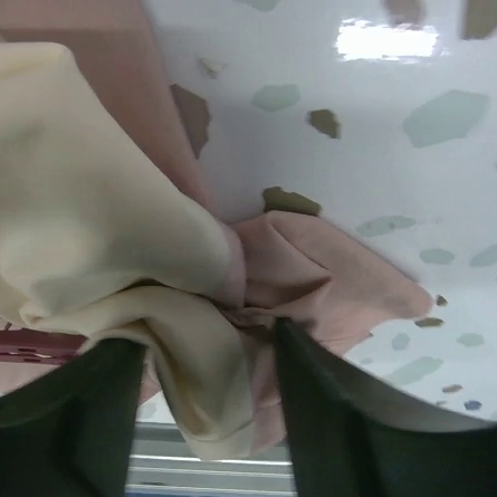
**How should I move, left or right, to get my gripper in line with the maroon clip near (19, 345)?**
Left.

